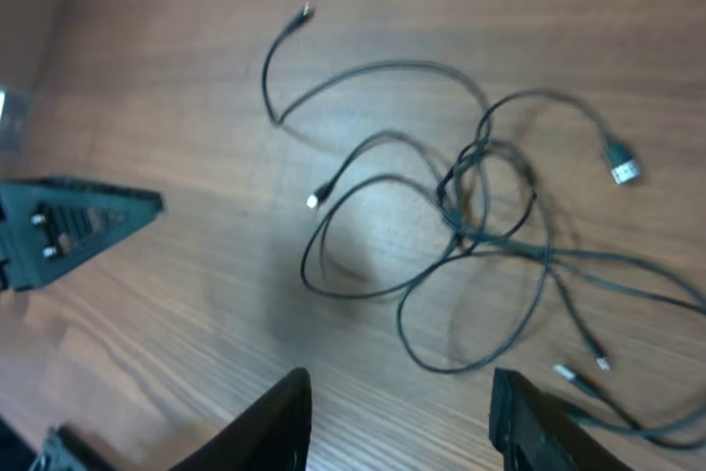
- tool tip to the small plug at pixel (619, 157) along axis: 23.2 cm
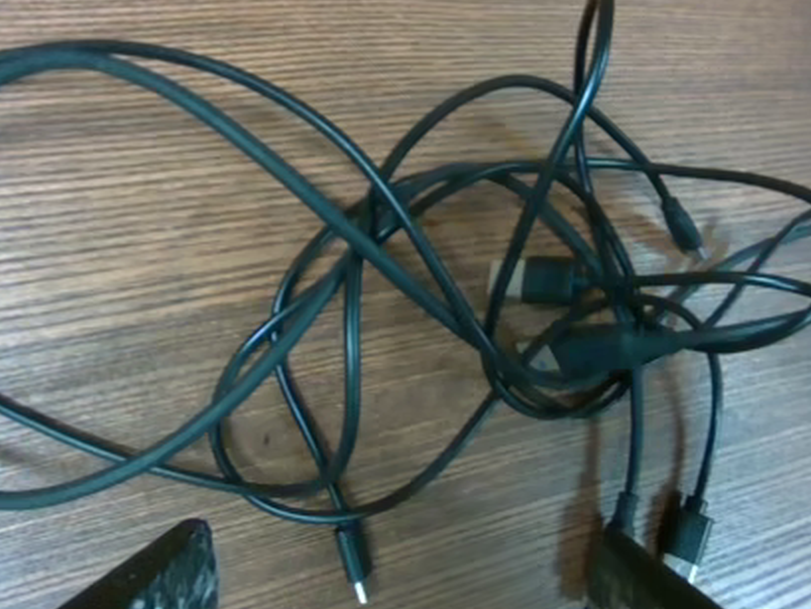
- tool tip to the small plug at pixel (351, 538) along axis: 7.0 cm
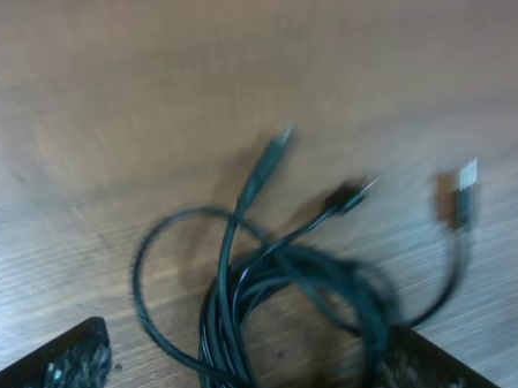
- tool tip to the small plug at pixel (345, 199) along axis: 12.0 cm
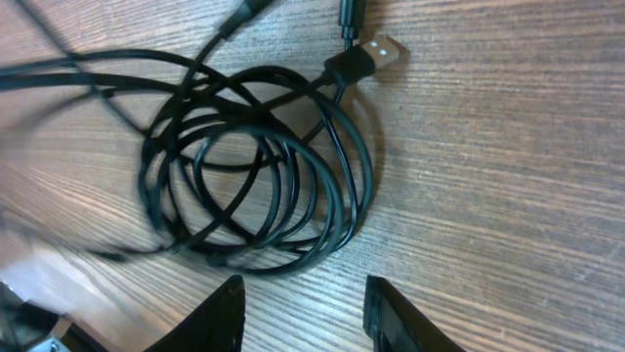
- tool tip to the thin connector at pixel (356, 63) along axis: 6.7 cm
